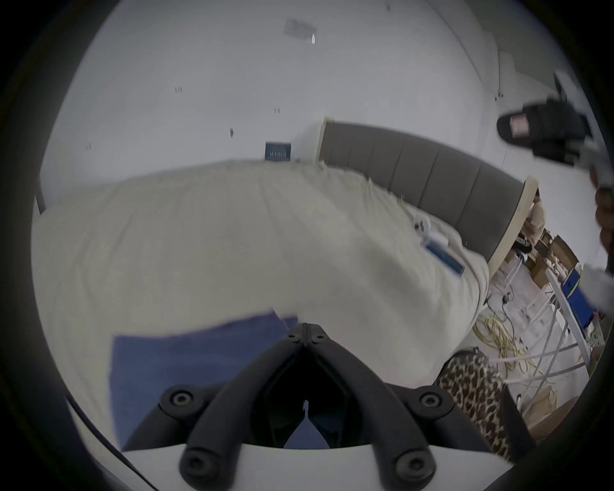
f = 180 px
* **the shirt near (199, 353) to the spot at pixel (271, 229) dist:** 28 cm
* **the spot at pixel (289, 349) camera range:** 8 cm
* **camera-to-shirt near (199, 353) distance:** 16 cm
* **relative depth the spot at pixel (271, 229) wrt the spot at pixel (392, 366):** 20 cm
* **the spot at pixel (180, 208) depth estimate:** 40 cm
* **the spot at pixel (368, 151) distance to camera:** 76 cm
* **depth reading for the spot at pixel (299, 315):** 24 cm
* **distance camera to the spot at pixel (342, 153):** 93 cm
